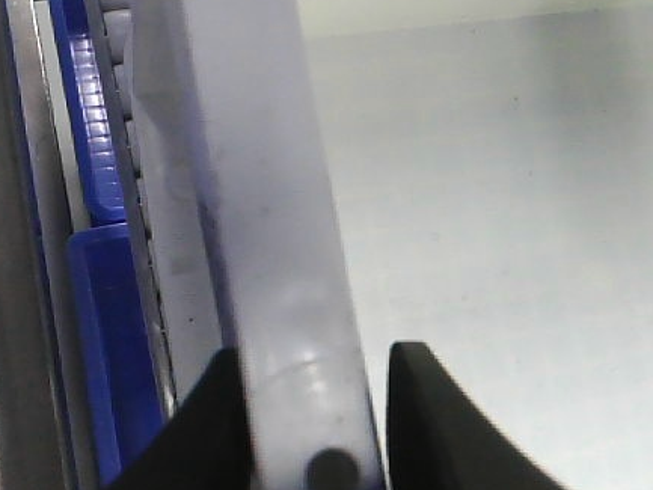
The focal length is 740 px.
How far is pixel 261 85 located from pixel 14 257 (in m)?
0.297

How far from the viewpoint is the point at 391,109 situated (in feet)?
1.077

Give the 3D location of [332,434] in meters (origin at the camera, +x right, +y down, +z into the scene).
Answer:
(0.001, 0.023, 0.090)

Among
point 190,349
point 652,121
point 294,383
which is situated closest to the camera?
point 294,383

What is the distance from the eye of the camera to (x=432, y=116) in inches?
13.04

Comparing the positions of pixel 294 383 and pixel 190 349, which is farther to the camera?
pixel 190 349

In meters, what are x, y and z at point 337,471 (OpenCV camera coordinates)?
(0.001, 0.027, 0.091)

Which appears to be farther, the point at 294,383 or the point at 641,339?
the point at 641,339

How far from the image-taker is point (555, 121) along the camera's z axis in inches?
13.55

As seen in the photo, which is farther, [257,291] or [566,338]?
[566,338]

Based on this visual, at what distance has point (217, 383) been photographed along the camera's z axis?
102 mm

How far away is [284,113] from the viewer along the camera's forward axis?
0.100 meters

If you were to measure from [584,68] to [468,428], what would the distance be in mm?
302

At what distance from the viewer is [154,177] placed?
0.941 feet

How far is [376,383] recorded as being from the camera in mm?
261

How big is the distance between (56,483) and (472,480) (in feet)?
0.951

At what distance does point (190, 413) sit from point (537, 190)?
0.273m

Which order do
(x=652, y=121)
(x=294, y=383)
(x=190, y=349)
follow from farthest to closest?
(x=652, y=121) → (x=190, y=349) → (x=294, y=383)

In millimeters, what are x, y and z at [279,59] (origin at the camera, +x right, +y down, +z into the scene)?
(-7, -26, 101)

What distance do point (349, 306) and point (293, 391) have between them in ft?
0.042

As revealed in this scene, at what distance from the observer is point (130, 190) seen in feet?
1.063

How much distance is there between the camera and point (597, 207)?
344 mm

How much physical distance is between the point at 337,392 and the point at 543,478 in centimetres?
2.5
